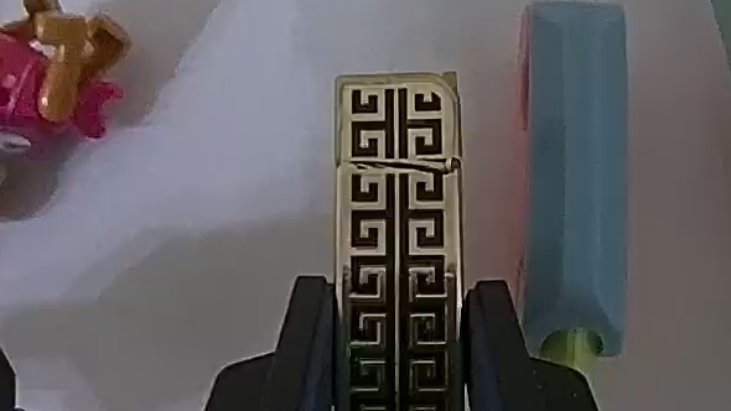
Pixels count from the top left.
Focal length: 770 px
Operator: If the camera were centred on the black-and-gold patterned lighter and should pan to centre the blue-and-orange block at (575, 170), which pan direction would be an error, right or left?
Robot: Left.
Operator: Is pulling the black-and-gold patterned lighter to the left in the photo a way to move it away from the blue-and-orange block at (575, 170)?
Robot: Yes.
